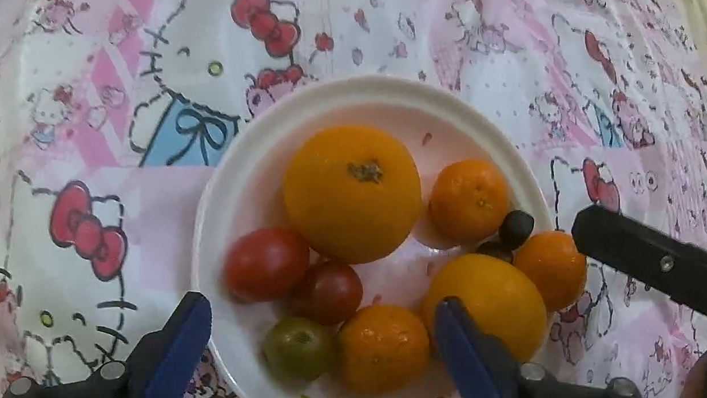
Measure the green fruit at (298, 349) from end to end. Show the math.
Real size: about 3.1 cm
Endpoints: (262, 349), (336, 349)
Size in the image = 336 - 262 = 74 px
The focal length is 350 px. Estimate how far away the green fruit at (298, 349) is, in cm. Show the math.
Distance = focal length * real size / size in the image = 350 * 3.1 / 74 = 14.7 cm
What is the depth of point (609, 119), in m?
0.23
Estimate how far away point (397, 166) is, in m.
0.14
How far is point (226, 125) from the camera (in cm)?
17.4
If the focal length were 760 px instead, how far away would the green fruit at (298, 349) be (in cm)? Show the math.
Distance = focal length * real size / size in the image = 760 * 3.1 / 74 = 31.8 cm
